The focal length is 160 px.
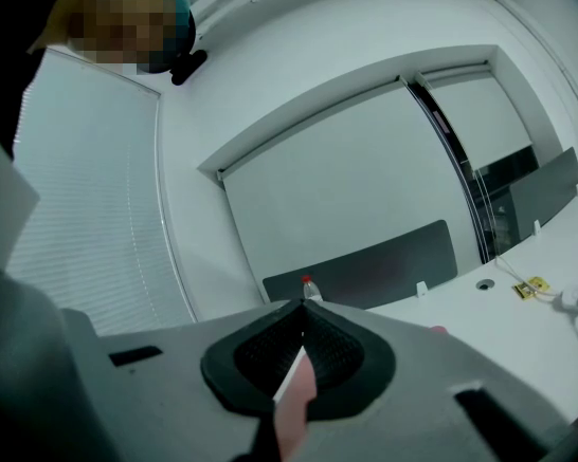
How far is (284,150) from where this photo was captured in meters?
0.866

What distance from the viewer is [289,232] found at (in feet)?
2.956

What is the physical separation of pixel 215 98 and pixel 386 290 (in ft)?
4.970

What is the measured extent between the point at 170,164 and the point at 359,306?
123.0 centimetres

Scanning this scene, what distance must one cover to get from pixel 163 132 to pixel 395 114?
1342 mm

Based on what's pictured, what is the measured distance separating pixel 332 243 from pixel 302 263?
0.209 m

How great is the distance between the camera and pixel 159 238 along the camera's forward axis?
0.670 metres

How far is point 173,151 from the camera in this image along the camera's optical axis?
0.813 meters

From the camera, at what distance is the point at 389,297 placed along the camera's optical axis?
0.556 meters

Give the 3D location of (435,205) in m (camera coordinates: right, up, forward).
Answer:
(0.694, 0.114, 0.585)

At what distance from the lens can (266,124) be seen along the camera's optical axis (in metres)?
0.792

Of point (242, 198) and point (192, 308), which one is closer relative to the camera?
point (192, 308)

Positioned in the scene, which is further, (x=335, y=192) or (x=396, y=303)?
(x=335, y=192)

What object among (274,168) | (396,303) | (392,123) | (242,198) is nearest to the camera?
(396,303)

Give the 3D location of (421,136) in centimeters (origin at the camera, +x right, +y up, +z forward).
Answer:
(65.1, 46.1, 56.6)

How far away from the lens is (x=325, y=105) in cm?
73.3

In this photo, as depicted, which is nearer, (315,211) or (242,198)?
(315,211)

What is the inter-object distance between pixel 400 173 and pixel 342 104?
1.625 ft

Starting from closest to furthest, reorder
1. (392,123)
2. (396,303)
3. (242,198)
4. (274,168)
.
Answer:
(396,303), (392,123), (274,168), (242,198)

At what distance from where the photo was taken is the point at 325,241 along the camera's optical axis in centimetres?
82.4

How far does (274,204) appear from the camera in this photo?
0.922m

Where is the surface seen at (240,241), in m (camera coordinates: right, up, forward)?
(-0.338, -0.075, 1.108)

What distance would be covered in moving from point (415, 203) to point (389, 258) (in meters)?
0.334
